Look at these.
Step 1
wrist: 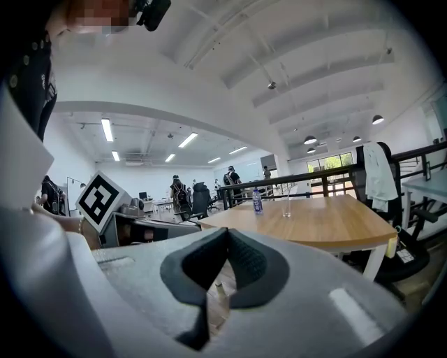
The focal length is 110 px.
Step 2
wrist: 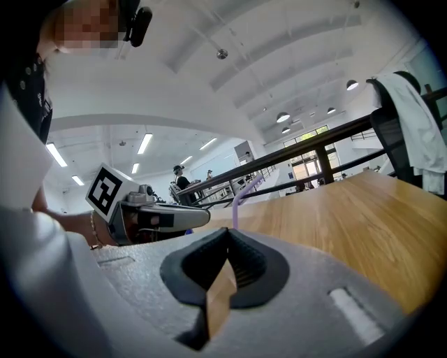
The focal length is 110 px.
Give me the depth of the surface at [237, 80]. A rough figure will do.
277 cm
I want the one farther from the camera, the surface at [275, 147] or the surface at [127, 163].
the surface at [275, 147]
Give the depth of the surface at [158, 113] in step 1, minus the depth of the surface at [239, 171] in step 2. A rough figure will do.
61 cm
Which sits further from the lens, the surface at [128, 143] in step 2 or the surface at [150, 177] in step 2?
the surface at [150, 177] in step 2
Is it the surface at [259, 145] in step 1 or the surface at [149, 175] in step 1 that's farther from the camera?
the surface at [149, 175] in step 1
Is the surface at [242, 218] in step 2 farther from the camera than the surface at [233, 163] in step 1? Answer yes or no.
no
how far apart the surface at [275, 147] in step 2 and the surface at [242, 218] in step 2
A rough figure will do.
675 cm
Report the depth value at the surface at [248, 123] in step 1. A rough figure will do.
299 cm
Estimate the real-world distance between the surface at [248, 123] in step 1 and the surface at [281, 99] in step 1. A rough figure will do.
187 cm
